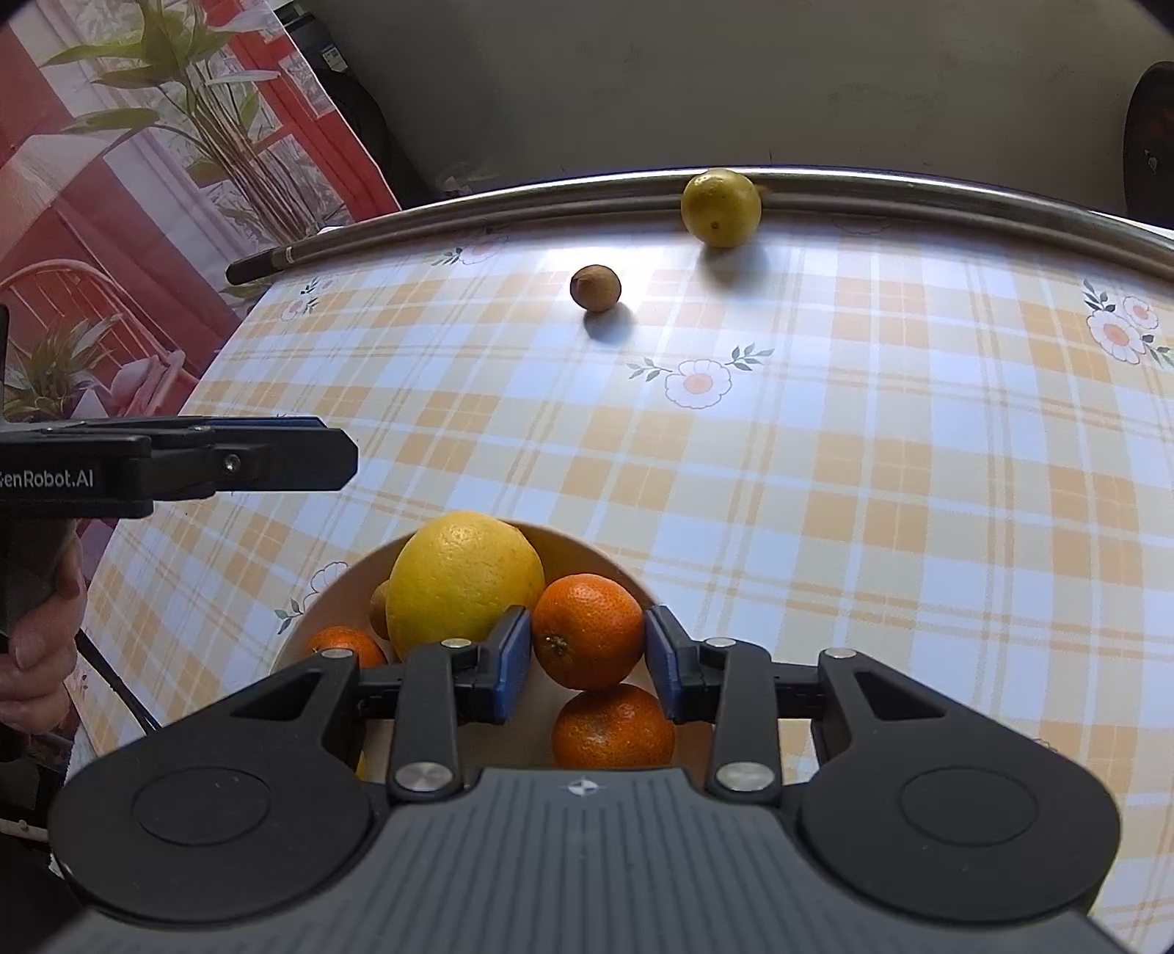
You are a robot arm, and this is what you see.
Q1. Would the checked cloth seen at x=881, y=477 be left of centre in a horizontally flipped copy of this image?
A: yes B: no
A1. A

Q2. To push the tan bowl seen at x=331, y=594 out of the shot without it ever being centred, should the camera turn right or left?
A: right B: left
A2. A

